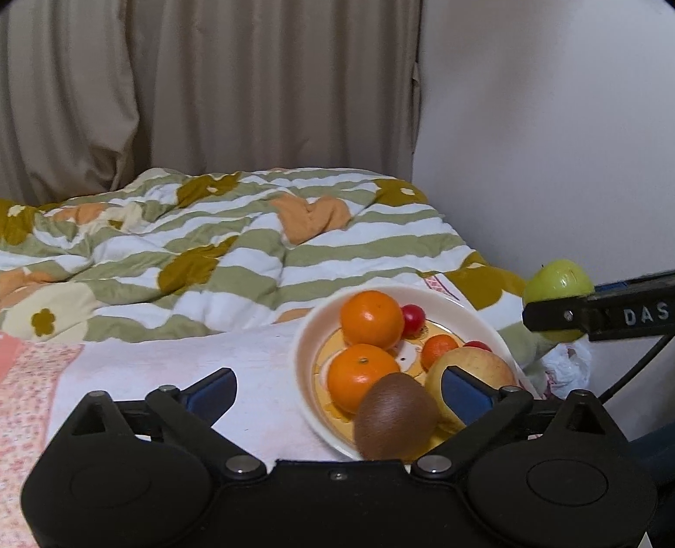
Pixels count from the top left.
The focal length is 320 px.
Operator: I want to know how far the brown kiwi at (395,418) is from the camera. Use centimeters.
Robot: 18.5
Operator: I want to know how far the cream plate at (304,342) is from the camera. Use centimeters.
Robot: 27.9
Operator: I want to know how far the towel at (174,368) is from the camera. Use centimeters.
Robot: 27.4
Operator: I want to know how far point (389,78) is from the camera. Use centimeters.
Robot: 118.3
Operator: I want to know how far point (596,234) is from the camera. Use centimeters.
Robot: 57.2
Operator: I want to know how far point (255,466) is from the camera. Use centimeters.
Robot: 5.9
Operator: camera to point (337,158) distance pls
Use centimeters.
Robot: 139.5
